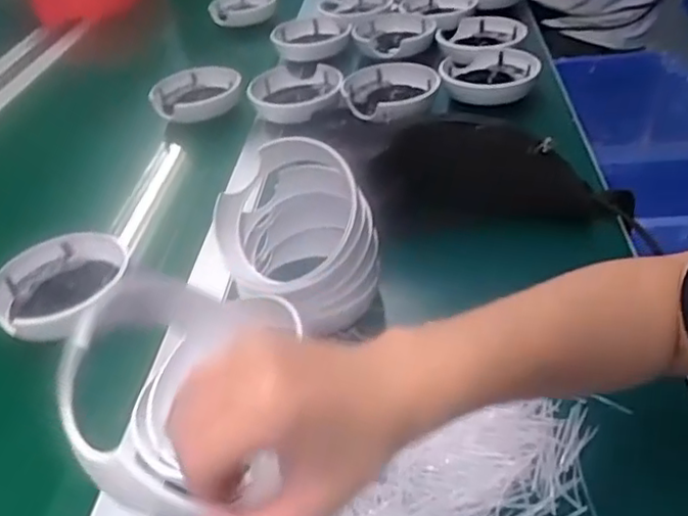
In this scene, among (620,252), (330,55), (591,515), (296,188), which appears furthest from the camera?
(330,55)

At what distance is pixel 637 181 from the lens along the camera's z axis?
0.994 meters

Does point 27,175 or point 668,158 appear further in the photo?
point 27,175

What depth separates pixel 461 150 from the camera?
0.608 metres

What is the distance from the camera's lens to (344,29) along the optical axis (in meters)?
0.993

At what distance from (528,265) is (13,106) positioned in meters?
1.436

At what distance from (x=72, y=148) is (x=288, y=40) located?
40.05 inches

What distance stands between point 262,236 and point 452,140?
0.194 meters

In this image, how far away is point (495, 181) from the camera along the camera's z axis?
61.6 cm

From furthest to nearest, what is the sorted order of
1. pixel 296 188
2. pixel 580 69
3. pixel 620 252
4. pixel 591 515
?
pixel 580 69, pixel 620 252, pixel 296 188, pixel 591 515

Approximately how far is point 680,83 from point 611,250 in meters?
0.672

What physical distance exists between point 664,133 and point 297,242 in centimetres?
75.8

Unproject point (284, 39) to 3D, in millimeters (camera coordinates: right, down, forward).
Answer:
(-89, -328, 976)

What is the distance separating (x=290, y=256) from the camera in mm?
602

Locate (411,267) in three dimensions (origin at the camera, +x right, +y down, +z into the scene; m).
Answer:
(0.065, 0.008, 0.641)

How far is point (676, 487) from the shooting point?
40.0 centimetres

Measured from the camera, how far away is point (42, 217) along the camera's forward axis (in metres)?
1.824

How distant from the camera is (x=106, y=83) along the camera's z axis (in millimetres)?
1643

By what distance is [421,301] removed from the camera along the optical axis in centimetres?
65.7

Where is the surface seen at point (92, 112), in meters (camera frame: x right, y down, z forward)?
(-0.659, -0.381, 1.707)

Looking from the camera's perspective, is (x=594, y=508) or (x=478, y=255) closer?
(x=594, y=508)

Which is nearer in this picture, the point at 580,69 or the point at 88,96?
the point at 580,69

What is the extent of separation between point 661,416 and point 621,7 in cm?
106.5
